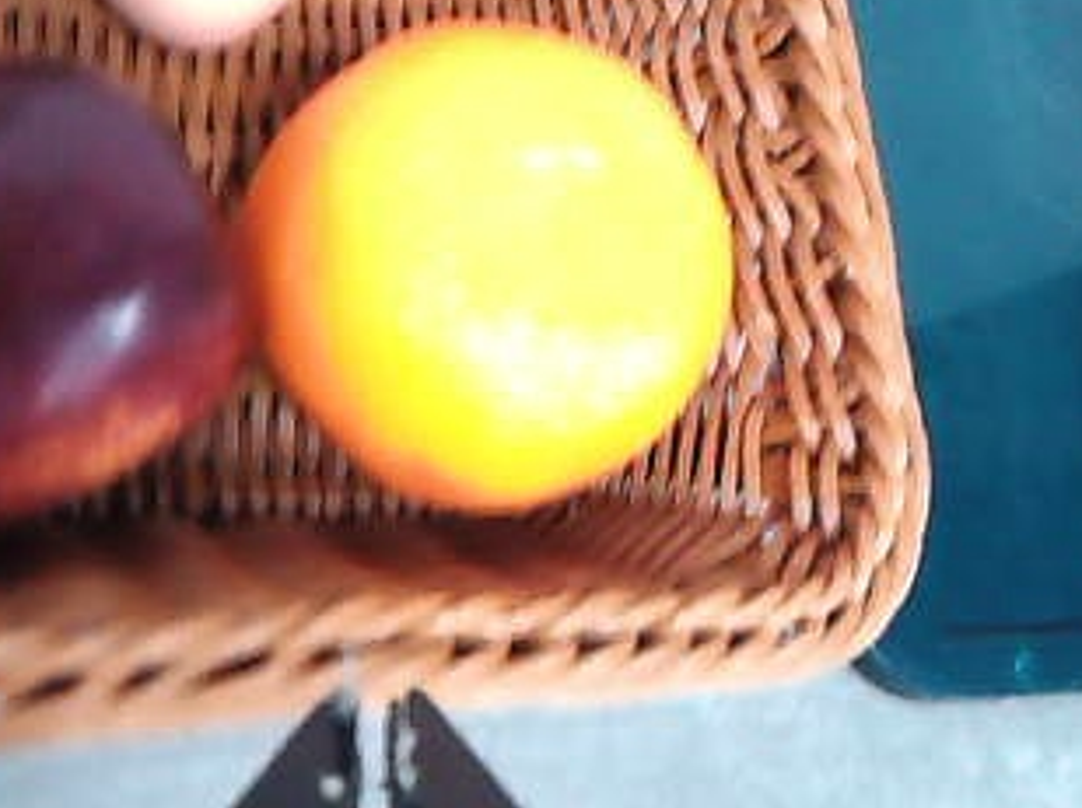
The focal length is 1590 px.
Judging by the image, how wide do you think the orange near (488, 232) is?
Answer: That'd be about 2.9 inches.
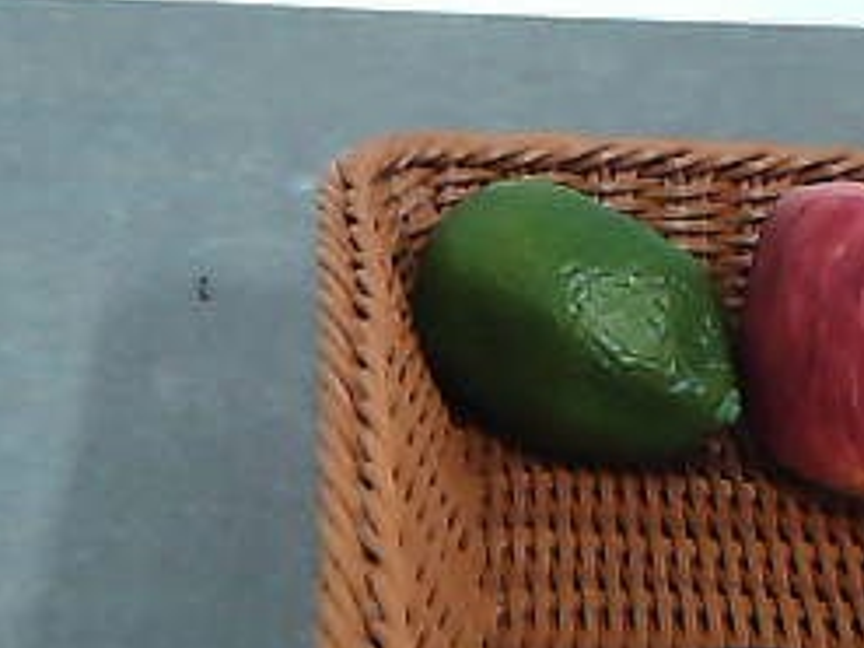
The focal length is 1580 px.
Judging by the image, how wide do you think the green fruit near (575, 327) is?
Answer: That'd be about 2.2 inches.
